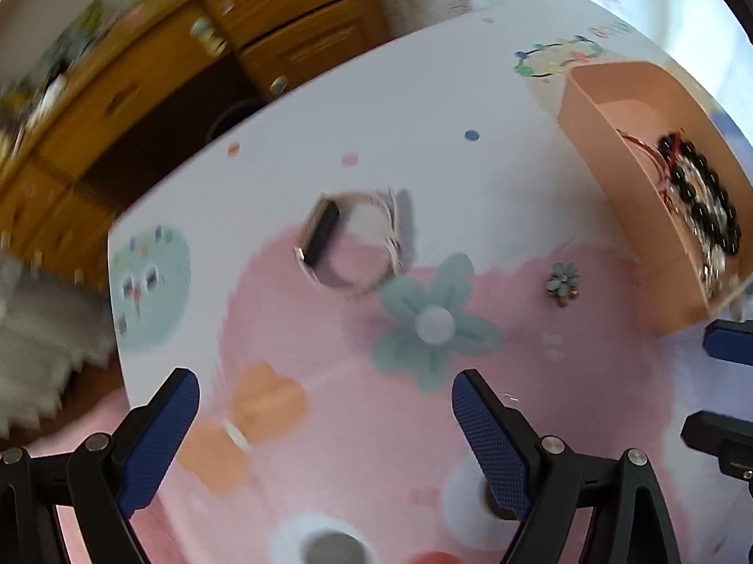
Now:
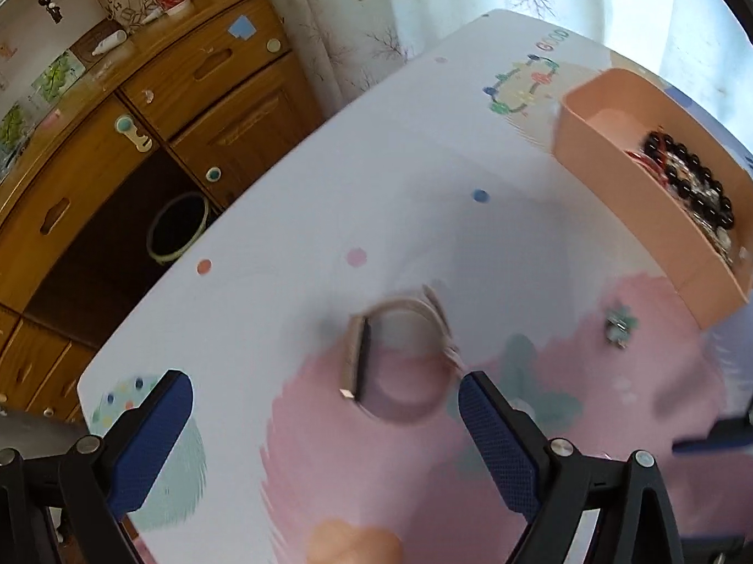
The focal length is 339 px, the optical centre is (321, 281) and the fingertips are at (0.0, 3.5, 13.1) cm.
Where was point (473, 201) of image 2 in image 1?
[464, 138]
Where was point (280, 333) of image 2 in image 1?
[273, 206]
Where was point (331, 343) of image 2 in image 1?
[305, 217]
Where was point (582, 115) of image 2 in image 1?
[592, 93]
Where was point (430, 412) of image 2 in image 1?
[365, 294]
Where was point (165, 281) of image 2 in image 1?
[198, 156]
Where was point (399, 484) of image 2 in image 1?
[323, 346]
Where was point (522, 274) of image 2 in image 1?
[484, 206]
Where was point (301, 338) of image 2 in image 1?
[287, 211]
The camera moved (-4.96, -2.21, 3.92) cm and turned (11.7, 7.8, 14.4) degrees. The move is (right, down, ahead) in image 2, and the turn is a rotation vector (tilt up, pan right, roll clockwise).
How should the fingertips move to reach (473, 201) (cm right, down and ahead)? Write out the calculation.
Match in image 1: (464, 138)
Lens distortion: significant, but it mostly cancels in the depth
With the camera's turn undone = (464, 138) rotated by (-11.7, -7.8, -14.4) degrees = (378, 196)
Disparity in x = 378 - 473 = -95 px
Pixels from centre = 378 - 321 = 57 px
Depth = (focal length * move right - pixels from centre * move ahead) / disparity = (339 * (-4.96) - 57 * 3.92) / (-95) = (-1681.44 - 223.44) / (-95) = -1904.88 / (-95) = 20.1 cm
Right of the camera ≈ 9.8 cm
Down from the camera ≈ -5.2 cm
From the fingertips = (right, down, depth) - fingertips = (9.8, -5.2, 20.1) - (0.0, 3.5, 13.1) = (9.8, -8.7, 7.0) cm
Is that point where the fingertips would close? no
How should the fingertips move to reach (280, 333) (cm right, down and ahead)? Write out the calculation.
Match in image 1: (273, 206)
Lens distortion: small
With the camera's turn undone = (273, 206) rotated by (-11.7, -7.8, -14.4) degrees = (218, 295)
Disparity in x = 218 - 280 = -62 px
Pixels from centre = 218 - 321 = -103 px
Depth = (focal length * move right - pixels from centre * move ahead) / disparity = (339 * (-4.96) - (-103) * 3.92) / (-62) = (-1681.44 - (-403.76)) / (-62) = -1277.68 / (-62) = 20.6 cm
Right of the camera = (x - centre x) * depth / focal length = (280 - 321) * 20.6 / 339 = -2.5 cm
Down from the camera = (y - centre y) * depth / focal length = (333 - 281) * 20.6 / 339 = 3.2 cm
From the fingertips = (right, down, depth) - fingertips = (-2.5, 3.2, 20.6) - (0.0, 3.5, 13.1) = (-2.5, -0.3, 7.5) cm
Is that point where the fingertips would close? no
